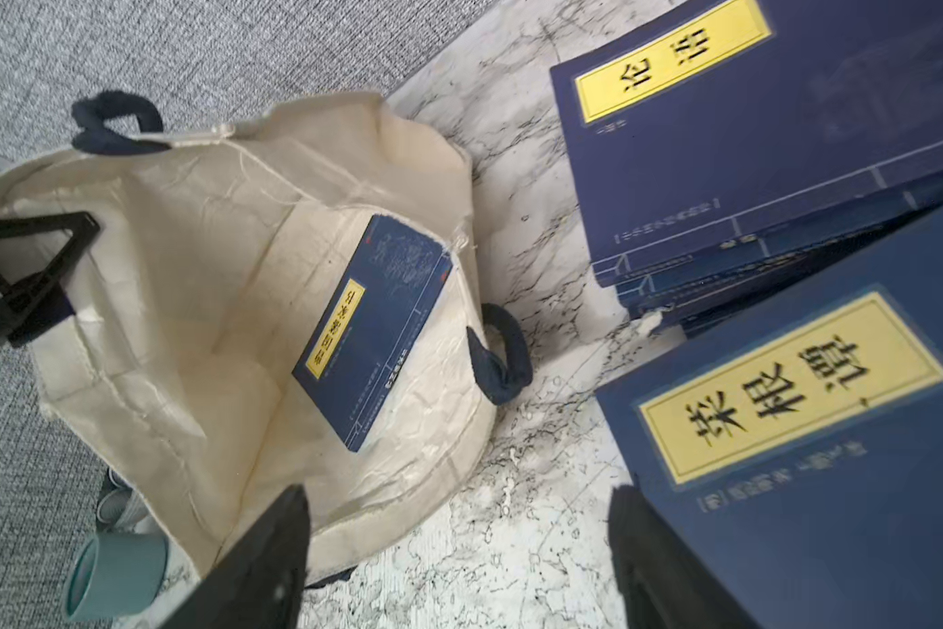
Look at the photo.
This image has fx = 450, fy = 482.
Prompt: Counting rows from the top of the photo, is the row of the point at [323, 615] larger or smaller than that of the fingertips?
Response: Larger.

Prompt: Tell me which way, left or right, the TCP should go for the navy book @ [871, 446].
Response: Right.

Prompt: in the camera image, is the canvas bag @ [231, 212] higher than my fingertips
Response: Yes.

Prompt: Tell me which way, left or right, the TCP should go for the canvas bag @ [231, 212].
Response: Left.

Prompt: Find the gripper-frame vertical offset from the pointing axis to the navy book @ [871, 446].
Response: 3.4 cm down.

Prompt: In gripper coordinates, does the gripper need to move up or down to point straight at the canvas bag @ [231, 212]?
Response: Down.

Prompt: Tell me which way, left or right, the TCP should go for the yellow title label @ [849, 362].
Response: Right.

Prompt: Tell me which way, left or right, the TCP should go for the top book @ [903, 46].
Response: Right.

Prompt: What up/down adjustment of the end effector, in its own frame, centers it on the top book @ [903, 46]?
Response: 7.8 cm up.

